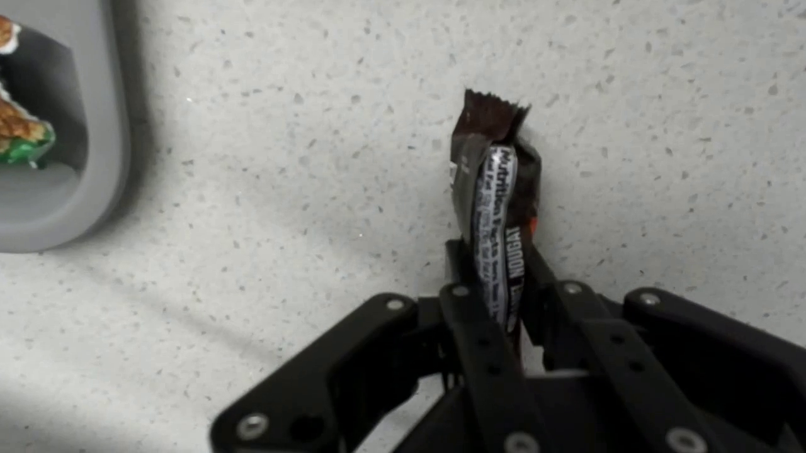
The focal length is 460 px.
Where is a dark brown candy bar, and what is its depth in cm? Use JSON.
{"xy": [496, 165], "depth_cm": 12.6}
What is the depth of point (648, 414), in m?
0.074
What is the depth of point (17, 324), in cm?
20.4
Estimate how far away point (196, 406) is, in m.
0.225
